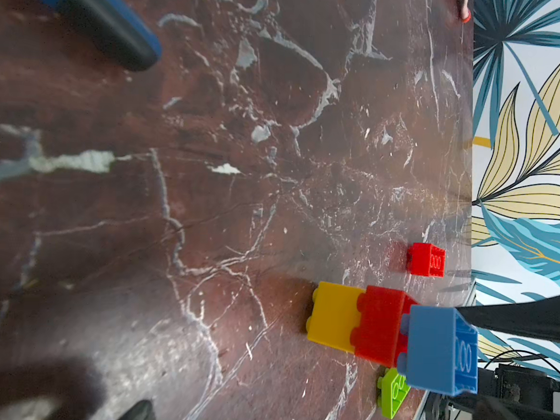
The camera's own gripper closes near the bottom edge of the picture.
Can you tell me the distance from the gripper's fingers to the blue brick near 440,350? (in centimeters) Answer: 6.2
